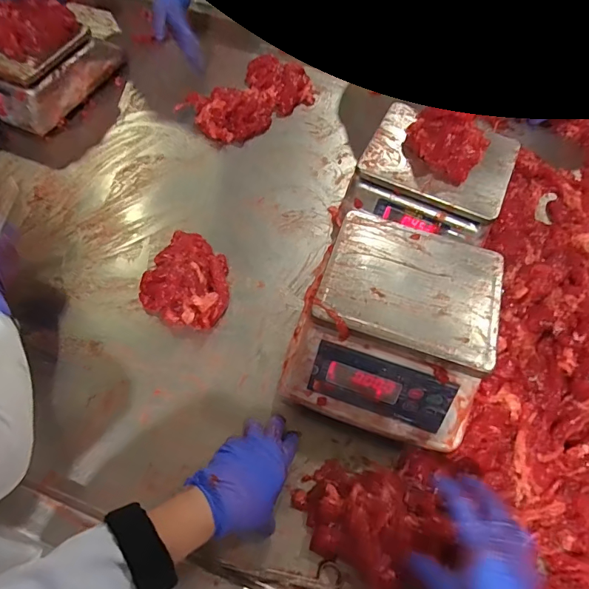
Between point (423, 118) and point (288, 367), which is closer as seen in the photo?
point (288, 367)

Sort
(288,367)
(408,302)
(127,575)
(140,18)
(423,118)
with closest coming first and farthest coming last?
1. (127,575)
2. (408,302)
3. (288,367)
4. (423,118)
5. (140,18)

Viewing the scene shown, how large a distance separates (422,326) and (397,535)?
223 mm

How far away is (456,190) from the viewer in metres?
0.63

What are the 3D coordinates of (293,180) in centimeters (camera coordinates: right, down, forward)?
(-0.2, -21.0, 78.5)

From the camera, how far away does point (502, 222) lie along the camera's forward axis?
0.72 metres

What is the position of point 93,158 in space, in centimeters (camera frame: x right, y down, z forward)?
(-37.6, -25.4, 79.5)

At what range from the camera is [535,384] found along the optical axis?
53.4cm

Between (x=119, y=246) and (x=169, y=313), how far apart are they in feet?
0.57

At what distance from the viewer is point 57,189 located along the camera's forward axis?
0.75 metres

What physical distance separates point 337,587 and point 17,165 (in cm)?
85.4

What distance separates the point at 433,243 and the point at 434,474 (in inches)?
11.16

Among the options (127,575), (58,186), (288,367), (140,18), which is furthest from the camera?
(140,18)

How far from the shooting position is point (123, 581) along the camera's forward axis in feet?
1.07

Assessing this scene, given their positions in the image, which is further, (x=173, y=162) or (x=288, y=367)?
(x=173, y=162)

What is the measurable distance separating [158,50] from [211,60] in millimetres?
129

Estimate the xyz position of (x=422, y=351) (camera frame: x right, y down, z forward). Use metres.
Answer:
(0.141, 0.062, 0.466)

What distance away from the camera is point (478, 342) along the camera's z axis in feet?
1.53

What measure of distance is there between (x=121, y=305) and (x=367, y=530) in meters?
0.45

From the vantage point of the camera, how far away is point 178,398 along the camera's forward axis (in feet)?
1.85

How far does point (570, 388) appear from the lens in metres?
0.53

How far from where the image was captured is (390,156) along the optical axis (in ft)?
2.17
